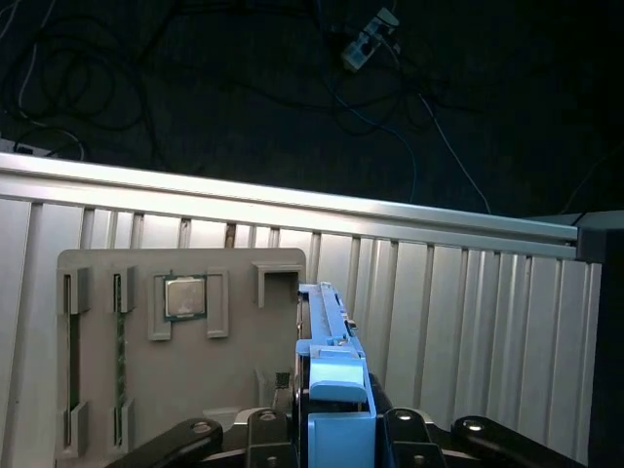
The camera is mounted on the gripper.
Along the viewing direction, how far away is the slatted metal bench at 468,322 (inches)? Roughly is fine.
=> 16
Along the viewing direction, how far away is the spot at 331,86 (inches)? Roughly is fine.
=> 49
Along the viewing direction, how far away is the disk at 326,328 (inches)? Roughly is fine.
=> 6
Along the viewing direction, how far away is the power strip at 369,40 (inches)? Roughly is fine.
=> 50
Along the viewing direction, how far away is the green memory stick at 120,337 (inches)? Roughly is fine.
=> 13
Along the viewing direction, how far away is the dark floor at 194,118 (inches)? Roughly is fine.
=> 45
